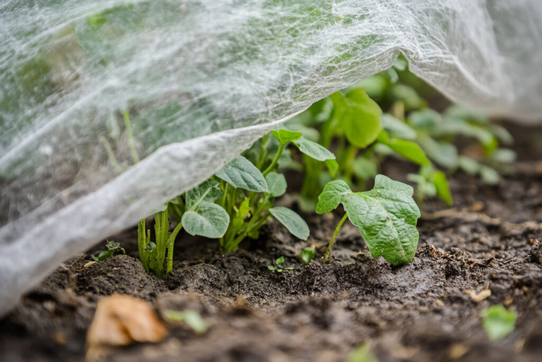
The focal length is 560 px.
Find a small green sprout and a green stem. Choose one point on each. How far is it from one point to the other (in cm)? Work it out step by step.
Small green sprout: at (377, 217), depth ≈ 30.4 cm
Green stem: at (131, 137), depth ≈ 29.6 cm
Offset across the image ≈ 13.7 cm
Depth offset = 30.4 - 29.6 = 0.8 cm
Distance = √(offset across the image² + depth offset²) = √(13.7² + 0.8²) = 13.7 cm
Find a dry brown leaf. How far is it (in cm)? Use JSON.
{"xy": [124, 322], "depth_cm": 23.9}
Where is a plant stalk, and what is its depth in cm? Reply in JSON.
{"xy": [333, 239], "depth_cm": 34.1}
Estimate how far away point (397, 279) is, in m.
0.309
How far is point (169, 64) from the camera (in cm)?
29.8
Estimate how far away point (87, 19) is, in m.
0.302
